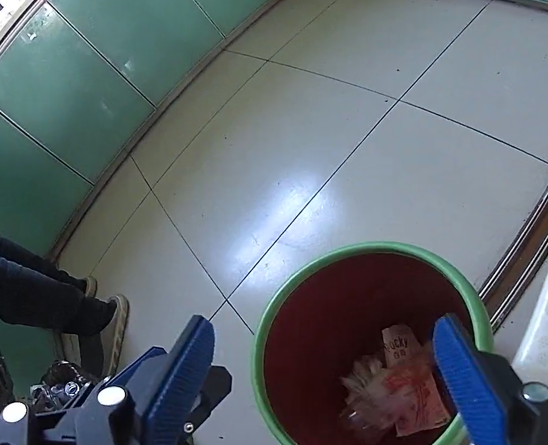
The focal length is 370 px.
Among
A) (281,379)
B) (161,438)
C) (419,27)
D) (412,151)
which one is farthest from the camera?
(419,27)

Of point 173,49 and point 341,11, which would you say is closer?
point 341,11

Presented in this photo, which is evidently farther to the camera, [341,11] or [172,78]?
[172,78]

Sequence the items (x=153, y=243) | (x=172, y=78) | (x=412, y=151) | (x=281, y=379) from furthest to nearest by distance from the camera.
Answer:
(x=172, y=78), (x=153, y=243), (x=412, y=151), (x=281, y=379)

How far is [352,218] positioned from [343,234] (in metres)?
0.04

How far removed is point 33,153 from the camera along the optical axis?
3.976 ft

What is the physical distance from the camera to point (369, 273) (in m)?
0.41

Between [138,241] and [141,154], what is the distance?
0.43 metres

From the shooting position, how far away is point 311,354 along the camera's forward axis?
17.56 inches

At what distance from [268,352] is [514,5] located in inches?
40.66

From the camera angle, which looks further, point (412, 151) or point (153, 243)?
point (153, 243)

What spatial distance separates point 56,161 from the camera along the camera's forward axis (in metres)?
1.29

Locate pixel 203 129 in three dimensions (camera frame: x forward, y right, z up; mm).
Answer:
(1186, -239, 304)

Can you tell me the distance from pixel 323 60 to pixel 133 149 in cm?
86.2

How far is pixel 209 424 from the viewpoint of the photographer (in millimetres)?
665

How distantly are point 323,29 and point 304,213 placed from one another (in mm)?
725

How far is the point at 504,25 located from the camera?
708 millimetres

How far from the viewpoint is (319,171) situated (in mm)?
812

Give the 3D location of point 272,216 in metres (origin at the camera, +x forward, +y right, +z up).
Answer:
(0.823, -0.003, 0.013)

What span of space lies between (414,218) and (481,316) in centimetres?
38.5

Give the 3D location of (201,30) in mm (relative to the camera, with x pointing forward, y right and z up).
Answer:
(1346, -315, 776)

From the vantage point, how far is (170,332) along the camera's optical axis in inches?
33.16

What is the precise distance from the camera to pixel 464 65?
2.379ft
